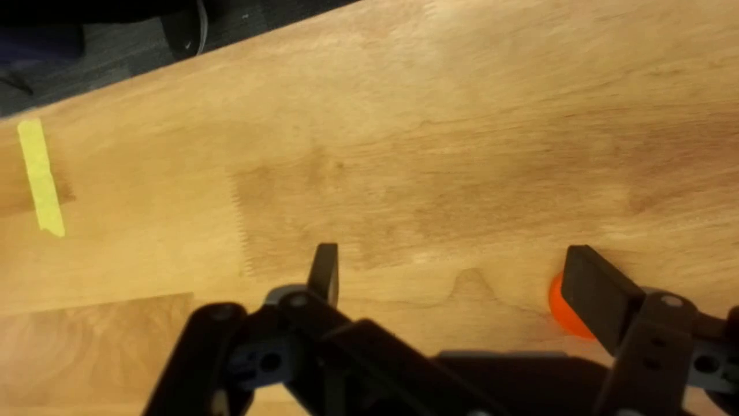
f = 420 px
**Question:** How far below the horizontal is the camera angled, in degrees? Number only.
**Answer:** 72

